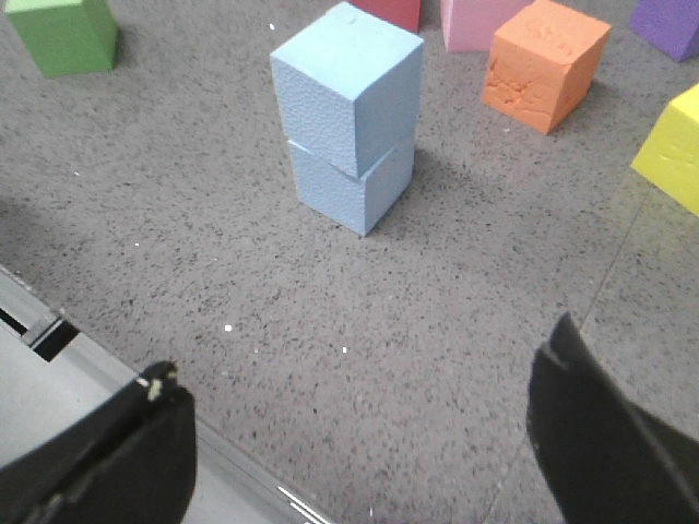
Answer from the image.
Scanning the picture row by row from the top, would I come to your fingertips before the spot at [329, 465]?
Yes.
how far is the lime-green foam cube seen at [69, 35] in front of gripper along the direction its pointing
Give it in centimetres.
Roughly 37.3 centimetres ahead of the tips.
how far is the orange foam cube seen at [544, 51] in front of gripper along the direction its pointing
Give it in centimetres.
Roughly 29.5 centimetres ahead of the tips.
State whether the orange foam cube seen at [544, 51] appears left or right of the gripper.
Going by the photo, right.
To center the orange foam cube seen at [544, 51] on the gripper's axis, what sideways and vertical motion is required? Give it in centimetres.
Move the gripper 13.0 centimetres to the right and 6.7 centimetres up.
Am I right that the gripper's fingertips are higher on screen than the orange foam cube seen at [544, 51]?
No.
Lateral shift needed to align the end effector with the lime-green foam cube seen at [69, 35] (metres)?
Looks like 0.230 metres to the left.
